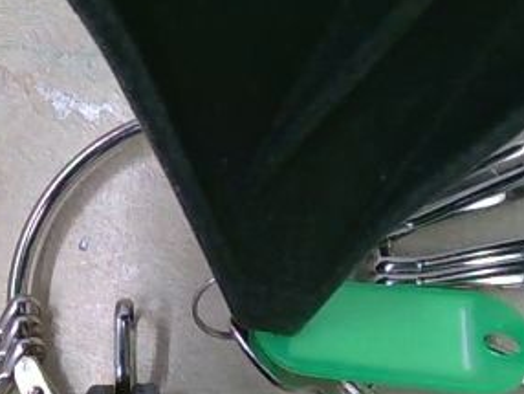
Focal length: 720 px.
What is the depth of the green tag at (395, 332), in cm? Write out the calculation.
Physical size ≈ 1.8 cm
Endpoints: (390, 384), (401, 286)
Apparent size = sqrt((401 - 390)^2 + (384 - 286)^2) = 99 px
Distance = focal length * physical size / apparent size = 720 * 1.8 / 99 = 13.1 cm
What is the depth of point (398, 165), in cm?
9.8
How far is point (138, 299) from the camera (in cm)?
15.9
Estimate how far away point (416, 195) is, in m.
0.100
